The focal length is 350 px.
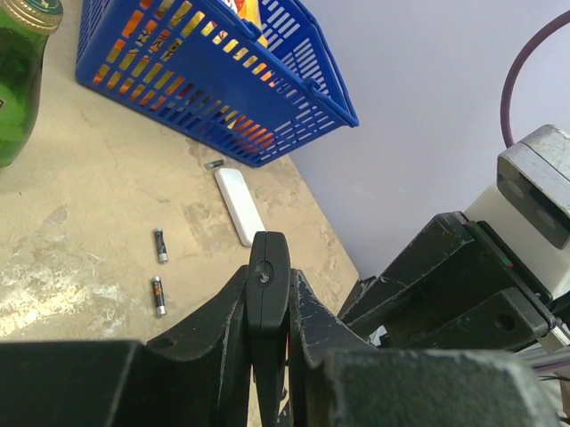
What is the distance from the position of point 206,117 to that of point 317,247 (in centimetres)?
34.3

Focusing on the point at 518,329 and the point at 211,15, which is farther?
the point at 211,15

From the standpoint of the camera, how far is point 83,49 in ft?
1.337

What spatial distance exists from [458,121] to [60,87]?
2.144 feet

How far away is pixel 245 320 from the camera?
0.330 ft

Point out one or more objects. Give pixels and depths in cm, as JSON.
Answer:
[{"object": "table", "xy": [71, 222], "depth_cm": 34.3}, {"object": "remote", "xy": [239, 205], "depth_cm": 54.4}]

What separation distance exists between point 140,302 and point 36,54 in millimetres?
240

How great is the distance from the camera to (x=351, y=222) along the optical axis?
820mm

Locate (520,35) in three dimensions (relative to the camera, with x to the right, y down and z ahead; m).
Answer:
(0.397, -0.313, 0.593)

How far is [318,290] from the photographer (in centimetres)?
64.3

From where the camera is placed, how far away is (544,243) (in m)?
0.168

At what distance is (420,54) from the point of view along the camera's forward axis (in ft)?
2.189

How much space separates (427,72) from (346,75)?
0.163m

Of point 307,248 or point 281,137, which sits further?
point 307,248

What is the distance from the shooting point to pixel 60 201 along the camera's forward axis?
344 mm

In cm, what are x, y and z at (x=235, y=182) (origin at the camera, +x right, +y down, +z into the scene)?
(-8.9, -5.4, 56.1)

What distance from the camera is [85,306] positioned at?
0.319m

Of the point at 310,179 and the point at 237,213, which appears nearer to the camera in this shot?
the point at 237,213
